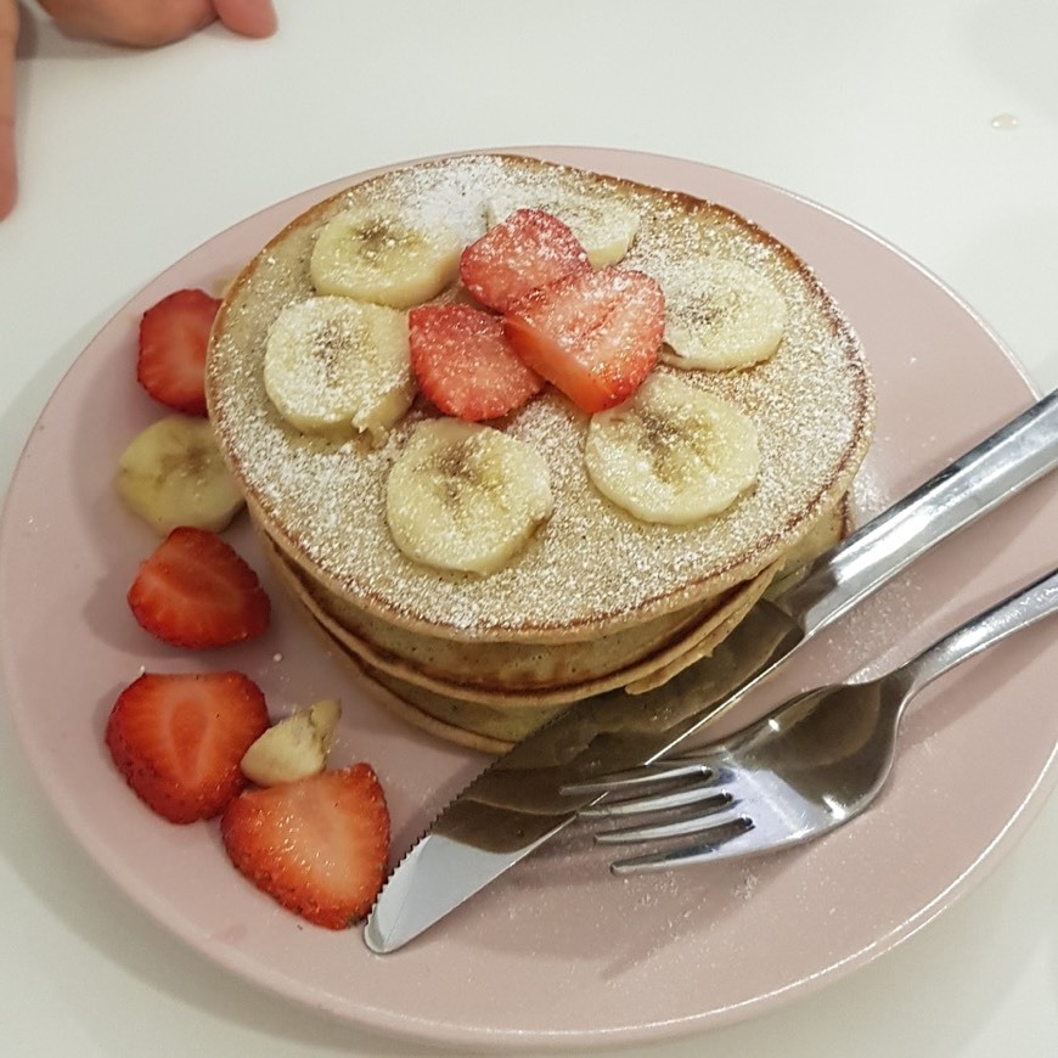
How wide is the sliced strawberry at [314, 843], so I know how far to open the claw? Answer in cm. A rough figure will do. Just the number.
Answer: 3
Width across the banana slice on plate at [671, 452], please. Answer in cm. A rough figure will do. Just the number.
Answer: 3
Tell me the width of the pancake at [586, 544] in the real world. Answer in cm. A rough figure will do. Just the number.
Answer: 13
I'm wondering how far the fork tine at [659, 803] is from the sliced strawberry at [314, 843]. Answer in cm. A rough figure will do. Just the number.
Answer: 7
